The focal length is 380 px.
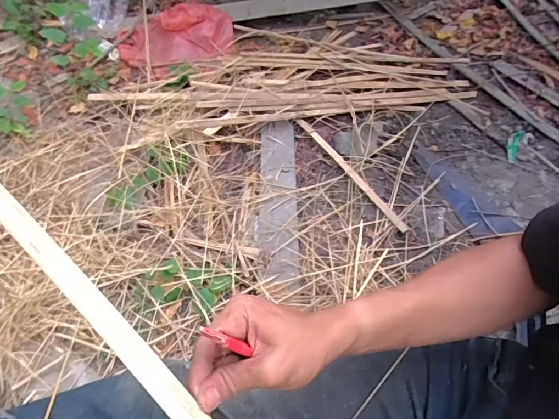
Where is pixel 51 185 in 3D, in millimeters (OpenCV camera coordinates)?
(-558, -60, 940)

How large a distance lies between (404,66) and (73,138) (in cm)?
101.5

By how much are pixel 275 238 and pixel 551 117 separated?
835mm

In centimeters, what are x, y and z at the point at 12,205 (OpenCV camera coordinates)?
(-22.6, -0.3, 32.5)

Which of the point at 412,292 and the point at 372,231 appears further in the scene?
the point at 372,231

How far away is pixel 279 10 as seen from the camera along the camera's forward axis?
1.328m

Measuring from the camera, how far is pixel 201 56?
1268 millimetres

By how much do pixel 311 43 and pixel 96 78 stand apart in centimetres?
68.8

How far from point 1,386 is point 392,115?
1.126 metres

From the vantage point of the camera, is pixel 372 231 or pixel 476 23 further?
pixel 476 23

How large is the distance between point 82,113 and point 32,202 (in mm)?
374

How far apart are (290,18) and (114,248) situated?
0.995 metres

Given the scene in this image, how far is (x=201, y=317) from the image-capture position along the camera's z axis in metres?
0.792

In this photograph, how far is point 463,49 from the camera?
1.270 m

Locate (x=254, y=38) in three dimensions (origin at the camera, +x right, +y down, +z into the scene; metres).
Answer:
(-0.087, -0.593, 1.331)

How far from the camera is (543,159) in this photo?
96.4 cm

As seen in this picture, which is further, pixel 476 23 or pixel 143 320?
pixel 476 23

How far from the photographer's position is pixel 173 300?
821mm

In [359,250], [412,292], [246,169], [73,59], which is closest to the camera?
[412,292]

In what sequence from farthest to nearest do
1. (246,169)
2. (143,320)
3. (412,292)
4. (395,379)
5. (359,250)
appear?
(246,169)
(359,250)
(143,320)
(395,379)
(412,292)

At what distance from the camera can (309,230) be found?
916mm

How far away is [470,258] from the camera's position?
39.2 centimetres

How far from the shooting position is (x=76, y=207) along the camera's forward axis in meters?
0.922
